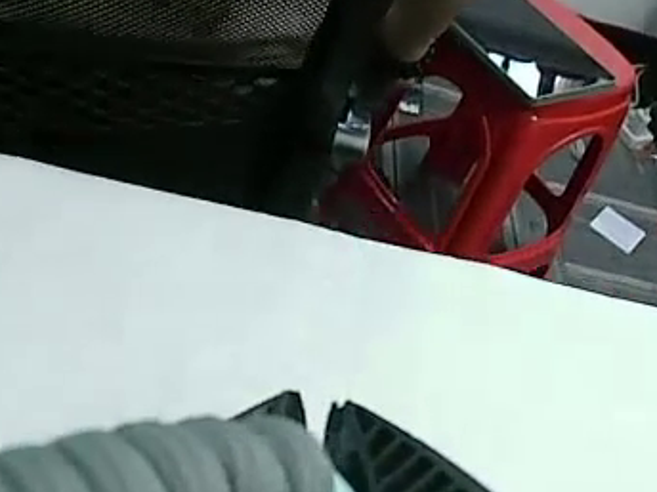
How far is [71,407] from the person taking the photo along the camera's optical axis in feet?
1.02

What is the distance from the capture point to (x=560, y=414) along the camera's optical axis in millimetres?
369

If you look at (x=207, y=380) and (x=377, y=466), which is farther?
(x=207, y=380)

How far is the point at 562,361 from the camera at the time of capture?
15.33 inches

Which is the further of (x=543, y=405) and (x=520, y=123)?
(x=520, y=123)

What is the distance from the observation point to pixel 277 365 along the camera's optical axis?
13.57 inches

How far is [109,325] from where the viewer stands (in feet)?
1.10

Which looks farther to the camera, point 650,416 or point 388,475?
point 650,416

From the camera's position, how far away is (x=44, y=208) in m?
0.37

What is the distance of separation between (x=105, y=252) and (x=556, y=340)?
0.670 feet

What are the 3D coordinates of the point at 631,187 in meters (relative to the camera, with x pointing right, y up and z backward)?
(0.606, 0.116, -1.745)

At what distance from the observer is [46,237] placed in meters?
0.36

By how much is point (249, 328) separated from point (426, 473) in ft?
0.80

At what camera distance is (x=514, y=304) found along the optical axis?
0.40m

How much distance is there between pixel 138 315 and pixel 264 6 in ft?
0.95

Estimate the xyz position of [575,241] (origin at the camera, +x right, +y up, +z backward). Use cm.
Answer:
(45.3, 0.9, -159.1)

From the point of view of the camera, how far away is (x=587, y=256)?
157.0 centimetres

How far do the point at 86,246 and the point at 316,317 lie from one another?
0.10m

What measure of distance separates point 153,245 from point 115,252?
1.6cm

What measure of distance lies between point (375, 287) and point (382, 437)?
26.4 centimetres

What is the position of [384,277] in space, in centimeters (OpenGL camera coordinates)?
(2.6, -1.4, -39.2)

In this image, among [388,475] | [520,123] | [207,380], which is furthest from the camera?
[520,123]

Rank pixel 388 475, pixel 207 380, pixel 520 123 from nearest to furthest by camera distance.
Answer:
pixel 388 475 → pixel 207 380 → pixel 520 123
